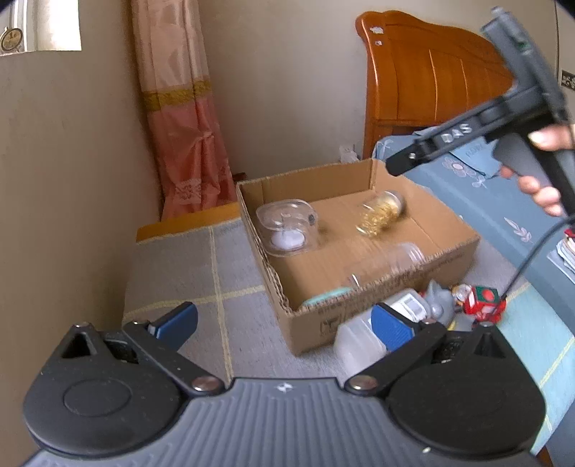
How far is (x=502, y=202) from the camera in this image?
65.3 cm

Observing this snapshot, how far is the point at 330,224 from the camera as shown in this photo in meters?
0.396

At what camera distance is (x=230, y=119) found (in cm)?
104.9

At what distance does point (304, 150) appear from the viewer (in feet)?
4.058

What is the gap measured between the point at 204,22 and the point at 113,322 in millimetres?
1079

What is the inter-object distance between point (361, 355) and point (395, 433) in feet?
0.547

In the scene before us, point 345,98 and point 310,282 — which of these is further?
point 345,98

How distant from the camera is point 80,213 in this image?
31.5 cm

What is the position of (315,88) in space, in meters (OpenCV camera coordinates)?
(0.141, -0.686, 1.062)

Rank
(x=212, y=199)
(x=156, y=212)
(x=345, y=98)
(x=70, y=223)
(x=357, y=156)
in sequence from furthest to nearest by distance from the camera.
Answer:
(x=357, y=156) → (x=345, y=98) → (x=212, y=199) → (x=156, y=212) → (x=70, y=223)

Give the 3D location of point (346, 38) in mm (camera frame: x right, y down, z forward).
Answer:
(280, -913, 930)

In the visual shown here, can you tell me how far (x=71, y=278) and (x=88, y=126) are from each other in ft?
0.904

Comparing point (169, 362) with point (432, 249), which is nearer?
point (169, 362)

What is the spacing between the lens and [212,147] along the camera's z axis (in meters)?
0.816

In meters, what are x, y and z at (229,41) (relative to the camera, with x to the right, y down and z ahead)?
(-0.221, -0.803, 0.842)

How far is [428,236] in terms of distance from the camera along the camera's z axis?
35.2 centimetres

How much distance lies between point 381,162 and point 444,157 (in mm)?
705

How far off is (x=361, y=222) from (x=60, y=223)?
42.6 cm

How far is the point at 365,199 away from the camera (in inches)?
17.58

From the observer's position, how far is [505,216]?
23.44 inches

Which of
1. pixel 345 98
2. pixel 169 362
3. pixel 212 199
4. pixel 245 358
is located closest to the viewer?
pixel 169 362

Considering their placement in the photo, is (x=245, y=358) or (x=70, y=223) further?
(x=70, y=223)

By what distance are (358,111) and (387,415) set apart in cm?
135.8
